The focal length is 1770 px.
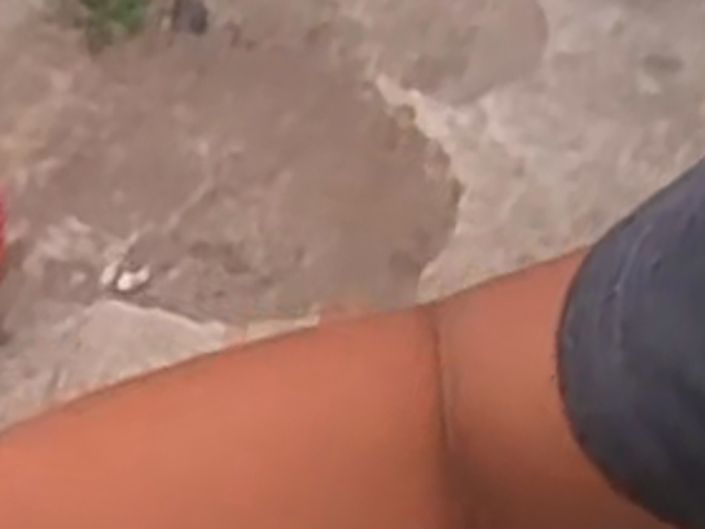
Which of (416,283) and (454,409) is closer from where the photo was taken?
(454,409)

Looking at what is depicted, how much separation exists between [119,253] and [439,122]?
31.9cm

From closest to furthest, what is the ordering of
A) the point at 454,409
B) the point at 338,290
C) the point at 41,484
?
the point at 41,484, the point at 454,409, the point at 338,290

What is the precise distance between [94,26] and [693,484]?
4.720 ft

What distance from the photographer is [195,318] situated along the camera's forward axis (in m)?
1.61

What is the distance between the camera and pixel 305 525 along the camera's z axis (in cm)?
36.9

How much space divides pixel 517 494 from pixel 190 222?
1.27m

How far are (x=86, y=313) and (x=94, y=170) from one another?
0.473 feet

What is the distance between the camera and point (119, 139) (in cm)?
164.4

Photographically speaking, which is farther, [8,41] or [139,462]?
[8,41]

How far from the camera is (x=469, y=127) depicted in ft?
5.38

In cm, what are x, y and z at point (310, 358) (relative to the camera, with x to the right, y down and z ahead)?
(-0.9, 2.0, 37.4)

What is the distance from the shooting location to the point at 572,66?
1.69m

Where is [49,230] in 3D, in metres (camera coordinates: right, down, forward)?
(-0.277, -0.031, 1.614)

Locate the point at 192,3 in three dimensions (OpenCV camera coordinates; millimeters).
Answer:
(-154, -251, 1698)

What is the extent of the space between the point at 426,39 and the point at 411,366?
129.5 centimetres

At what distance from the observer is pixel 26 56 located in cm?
168.1

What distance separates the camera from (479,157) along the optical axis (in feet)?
5.41

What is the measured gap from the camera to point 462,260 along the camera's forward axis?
1.64 meters

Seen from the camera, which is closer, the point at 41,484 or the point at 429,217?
the point at 41,484

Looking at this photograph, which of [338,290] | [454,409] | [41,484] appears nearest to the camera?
[41,484]

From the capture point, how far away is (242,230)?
164.2cm

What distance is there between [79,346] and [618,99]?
58.1 cm
